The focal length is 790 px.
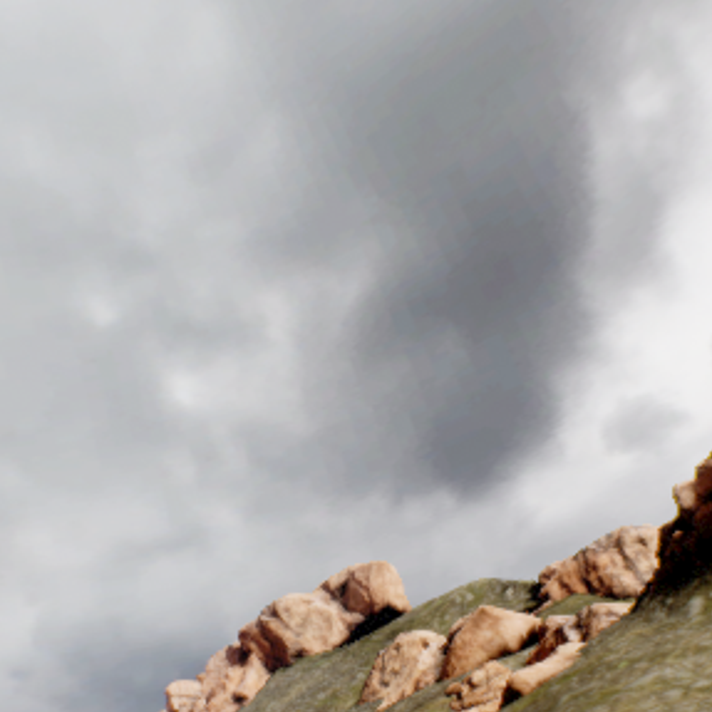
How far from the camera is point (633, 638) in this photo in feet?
94.4

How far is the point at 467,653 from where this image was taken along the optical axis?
63964 millimetres

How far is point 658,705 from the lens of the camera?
19.7m

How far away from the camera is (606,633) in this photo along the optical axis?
33.5m

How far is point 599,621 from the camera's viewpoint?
51505mm
